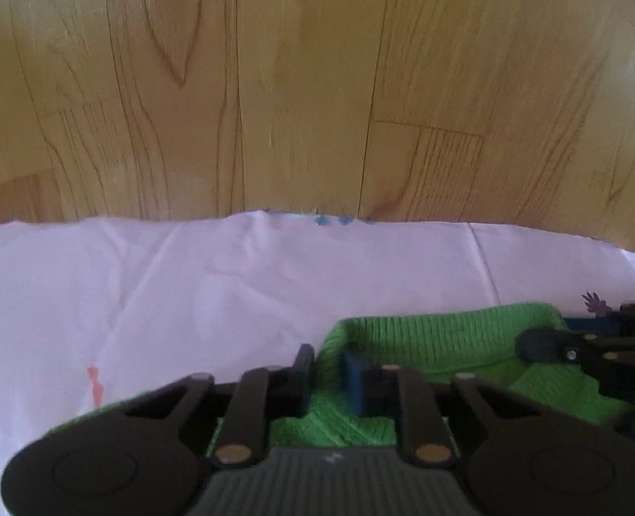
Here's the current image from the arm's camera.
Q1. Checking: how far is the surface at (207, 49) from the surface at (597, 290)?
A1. 345 mm

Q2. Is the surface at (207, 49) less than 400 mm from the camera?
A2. yes

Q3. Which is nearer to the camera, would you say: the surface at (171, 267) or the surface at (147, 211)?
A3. the surface at (171, 267)

